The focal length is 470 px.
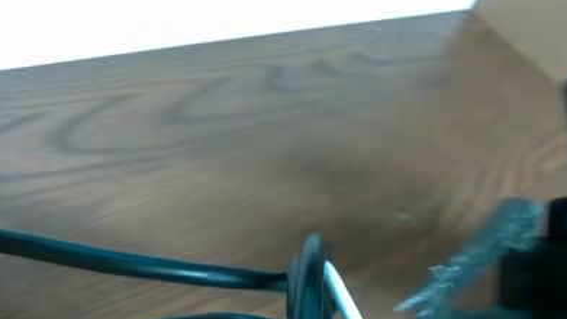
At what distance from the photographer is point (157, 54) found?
1.762 feet

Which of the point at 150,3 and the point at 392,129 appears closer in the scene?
the point at 150,3

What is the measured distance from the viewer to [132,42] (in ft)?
1.705

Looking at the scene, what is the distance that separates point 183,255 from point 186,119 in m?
0.158

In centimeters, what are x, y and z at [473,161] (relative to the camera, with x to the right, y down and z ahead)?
(24.1, 0.3, 58.7)

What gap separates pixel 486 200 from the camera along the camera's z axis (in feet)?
1.773

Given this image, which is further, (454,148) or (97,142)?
(454,148)

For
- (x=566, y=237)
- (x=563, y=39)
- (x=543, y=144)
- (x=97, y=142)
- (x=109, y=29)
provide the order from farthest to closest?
(x=563, y=39)
(x=543, y=144)
(x=109, y=29)
(x=97, y=142)
(x=566, y=237)

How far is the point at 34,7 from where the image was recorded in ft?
1.416

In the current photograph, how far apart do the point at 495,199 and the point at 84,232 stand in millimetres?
444

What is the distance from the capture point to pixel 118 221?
0.378 metres

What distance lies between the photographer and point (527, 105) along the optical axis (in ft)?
2.427

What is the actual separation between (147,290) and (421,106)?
0.440 metres

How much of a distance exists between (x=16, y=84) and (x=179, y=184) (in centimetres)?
17.8

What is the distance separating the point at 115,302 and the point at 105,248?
4.4cm

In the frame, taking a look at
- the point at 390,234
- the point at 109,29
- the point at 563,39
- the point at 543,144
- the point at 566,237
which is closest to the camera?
the point at 566,237

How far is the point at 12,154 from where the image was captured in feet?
1.283

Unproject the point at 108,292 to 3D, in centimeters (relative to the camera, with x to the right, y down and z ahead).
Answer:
(-12.6, 9.6, 33.7)

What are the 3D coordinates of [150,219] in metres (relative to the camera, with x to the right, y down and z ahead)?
(-0.109, 0.050, 0.388)

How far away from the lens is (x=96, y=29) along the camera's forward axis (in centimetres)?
48.3

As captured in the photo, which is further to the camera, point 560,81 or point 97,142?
point 560,81

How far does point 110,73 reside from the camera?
49.3cm

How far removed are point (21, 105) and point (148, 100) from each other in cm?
11.2
